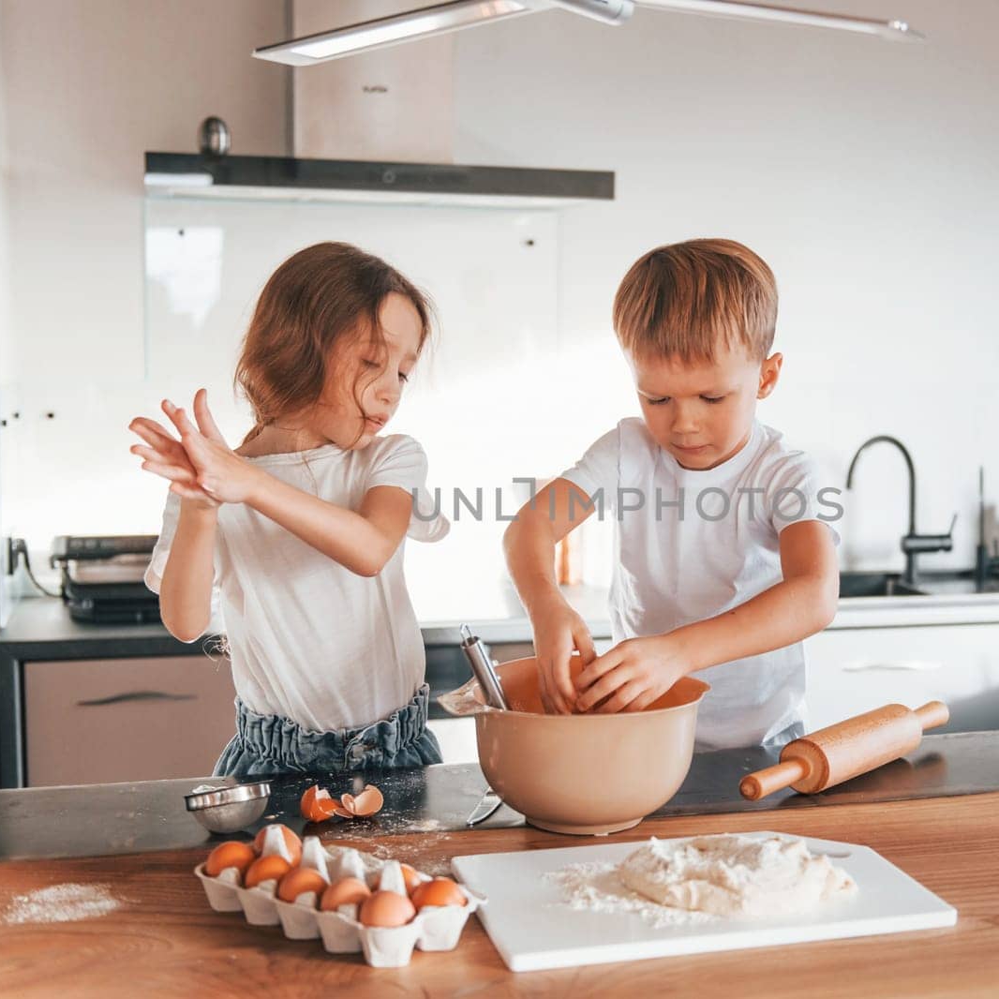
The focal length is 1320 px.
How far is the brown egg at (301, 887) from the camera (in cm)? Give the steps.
Edges: (275, 892), (326, 879)
True span ≈ 3.7 cm
Apparent span = sqrt((326 - 275)^2 + (892 - 879)^2) = 53 px
Depth = focal length * true span / apparent span = 1320 * 3.7 / 53 = 92.2 cm
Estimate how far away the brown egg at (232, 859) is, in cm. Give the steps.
Edges: (202, 868), (256, 856)
True span ≈ 4.1 cm
Apparent span = sqrt((256 - 202)^2 + (868 - 856)^2) = 55 px
Depth = focal length * true span / apparent span = 1320 * 4.1 / 55 = 98.4 cm
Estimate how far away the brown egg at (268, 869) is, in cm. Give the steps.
Edges: (244, 876), (292, 864)
True span ≈ 3.6 cm
Apparent span = sqrt((292 - 244)^2 + (876 - 864)^2) = 49 px
Depth = focal length * true span / apparent span = 1320 * 3.6 / 49 = 97.0 cm
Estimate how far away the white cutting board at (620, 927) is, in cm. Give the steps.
Edges: (476, 915), (915, 880)
True span ≈ 31.6 cm
Apparent span = sqrt((915 - 476)^2 + (915 - 880)^2) = 440 px
Depth = focal length * true span / apparent span = 1320 * 31.6 / 440 = 94.8 cm
